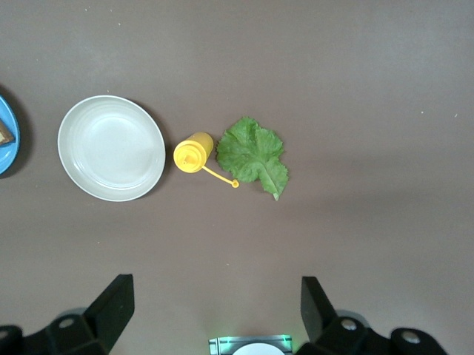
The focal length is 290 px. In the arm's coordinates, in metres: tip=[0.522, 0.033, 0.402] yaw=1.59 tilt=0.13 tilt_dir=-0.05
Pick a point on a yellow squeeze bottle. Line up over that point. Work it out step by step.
Yellow squeeze bottle: at (191, 153)
Going straight down, the gripper lands at: (232, 160)
Offset right in the image ~ -0.053 m
Offset up in the image ~ 0.036 m
Image right, in the arm's axes = (cos(yaw), sin(yaw)) = (cos(1.59), sin(1.59)) = (-0.019, 1.000)
Image up, in the arm's axes = (-sin(yaw), cos(yaw)) = (-1.000, -0.019)
Move = offset right * image right + offset up * image up = -0.053 * (-0.019, 1.000) + 0.036 * (-1.000, -0.019) = (-0.035, -0.054) m
New position = tip + move = (0.522, 0.033) + (-0.035, -0.054) = (0.487, -0.021) m
Distance to move = sqrt((-0.035)**2 + (-0.054)**2) = 0.064 m
Already lined up (within 0.02 m)? 0.064 >= 0.02, so no
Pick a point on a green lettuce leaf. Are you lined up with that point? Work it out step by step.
Green lettuce leaf: at (249, 148)
Going straight down, the gripper lands at: (232, 160)
Offset right in the image ~ 0.031 m
Offset up in the image ~ 0.023 m
Image right, in the arm's axes = (cos(yaw), sin(yaw)) = (cos(1.59), sin(1.59)) = (-0.019, 1.000)
Image up, in the arm's axes = (-sin(yaw), cos(yaw)) = (-1.000, -0.019)
Move = offset right * image right + offset up * image up = 0.031 * (-0.019, 1.000) + 0.023 * (-1.000, -0.019) = (-0.024, 0.031) m
New position = tip + move = (0.522, 0.033) + (-0.024, 0.031) = (0.498, 0.064) m
Distance to move = sqrt((-0.024)**2 + 0.031**2) = 0.039 m
Lined up (within 0.02 m)? 0.039 >= 0.02, so no
